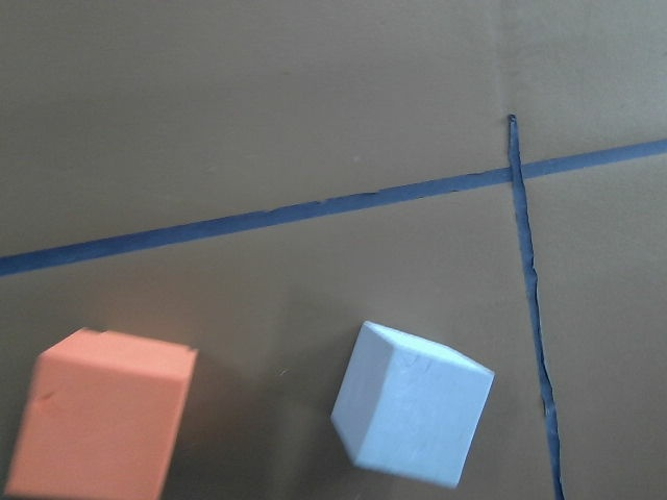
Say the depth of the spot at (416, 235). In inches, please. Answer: 12.1 in.
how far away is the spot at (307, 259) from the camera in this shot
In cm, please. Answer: 29.2 cm.
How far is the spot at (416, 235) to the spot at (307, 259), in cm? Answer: 7.1 cm.
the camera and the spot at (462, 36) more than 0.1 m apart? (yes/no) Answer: Yes.
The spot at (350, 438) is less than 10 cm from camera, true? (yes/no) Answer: No.
